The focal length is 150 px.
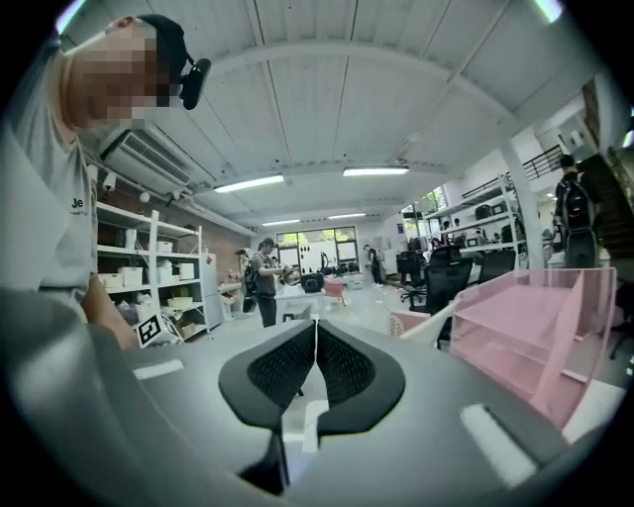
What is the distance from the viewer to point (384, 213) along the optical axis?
183.53 inches

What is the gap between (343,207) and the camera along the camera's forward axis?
14.060 ft

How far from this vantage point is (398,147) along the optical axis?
2080mm

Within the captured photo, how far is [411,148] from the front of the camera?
207.3 cm

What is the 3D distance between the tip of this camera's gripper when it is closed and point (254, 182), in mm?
2578

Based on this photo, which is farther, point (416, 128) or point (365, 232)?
point (365, 232)

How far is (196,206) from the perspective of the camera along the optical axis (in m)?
2.52

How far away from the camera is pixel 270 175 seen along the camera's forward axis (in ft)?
7.03

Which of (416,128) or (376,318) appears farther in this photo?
(376,318)

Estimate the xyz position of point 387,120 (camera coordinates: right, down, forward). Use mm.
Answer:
(936, -1727, 1543)

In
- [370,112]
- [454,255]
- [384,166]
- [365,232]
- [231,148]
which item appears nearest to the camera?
[454,255]

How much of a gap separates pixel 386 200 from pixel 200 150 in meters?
4.61

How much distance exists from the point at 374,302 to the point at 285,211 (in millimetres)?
3452

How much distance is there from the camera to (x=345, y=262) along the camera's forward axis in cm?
478.3

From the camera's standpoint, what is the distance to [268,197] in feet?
11.76

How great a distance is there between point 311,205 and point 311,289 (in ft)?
10.32

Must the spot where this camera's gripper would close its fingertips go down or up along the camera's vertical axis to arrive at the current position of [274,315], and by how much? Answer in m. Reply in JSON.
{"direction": "down", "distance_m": 0.764}

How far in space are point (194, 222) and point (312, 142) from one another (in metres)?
3.10

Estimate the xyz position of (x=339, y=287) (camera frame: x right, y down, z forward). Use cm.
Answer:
(48.1, 89.9, 334.5)

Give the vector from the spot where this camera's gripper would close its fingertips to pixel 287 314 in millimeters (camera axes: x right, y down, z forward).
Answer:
(-316, 646, 1386)

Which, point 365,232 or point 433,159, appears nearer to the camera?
point 433,159

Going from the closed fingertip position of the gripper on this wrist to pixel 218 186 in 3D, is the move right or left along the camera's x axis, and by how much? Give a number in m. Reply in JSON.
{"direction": "left", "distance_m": 1.652}

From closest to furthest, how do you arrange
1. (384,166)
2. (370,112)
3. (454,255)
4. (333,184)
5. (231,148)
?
(454,255) < (370,112) < (231,148) < (384,166) < (333,184)

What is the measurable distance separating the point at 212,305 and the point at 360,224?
179.30 inches

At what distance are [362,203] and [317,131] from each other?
2839mm

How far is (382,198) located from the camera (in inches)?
168.27

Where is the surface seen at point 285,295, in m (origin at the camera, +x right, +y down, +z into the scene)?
(-0.389, 0.566, 1.726)
